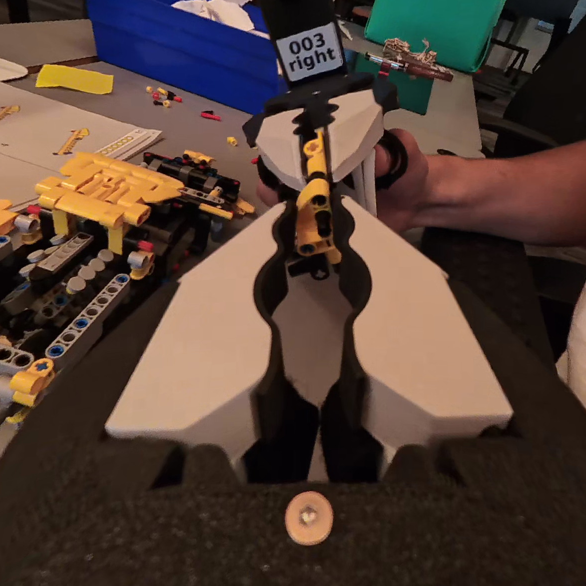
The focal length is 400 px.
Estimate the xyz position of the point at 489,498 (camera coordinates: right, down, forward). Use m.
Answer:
(0.025, 0.026, 0.054)

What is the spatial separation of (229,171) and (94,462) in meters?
0.37

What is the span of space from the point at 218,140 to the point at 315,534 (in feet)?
1.49

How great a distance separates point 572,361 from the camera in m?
0.28

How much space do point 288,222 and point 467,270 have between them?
0.817ft

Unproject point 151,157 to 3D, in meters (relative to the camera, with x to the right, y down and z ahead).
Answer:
(-0.121, -0.121, 0.343)

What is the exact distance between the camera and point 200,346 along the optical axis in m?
0.08

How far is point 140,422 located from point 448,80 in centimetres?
124.6

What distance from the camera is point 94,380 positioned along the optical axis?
0.08m

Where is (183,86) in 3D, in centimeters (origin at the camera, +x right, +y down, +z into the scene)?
(-15.3, -29.4, 53.9)

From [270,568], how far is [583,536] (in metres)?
0.04

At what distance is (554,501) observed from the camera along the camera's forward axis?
0.188ft

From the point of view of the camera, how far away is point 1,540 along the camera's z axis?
0.06 metres

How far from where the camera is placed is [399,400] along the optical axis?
7.0 centimetres

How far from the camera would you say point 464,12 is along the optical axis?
1.10m

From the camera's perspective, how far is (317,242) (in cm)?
14.4

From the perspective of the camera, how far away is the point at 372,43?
1244 millimetres

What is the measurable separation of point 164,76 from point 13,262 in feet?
1.41
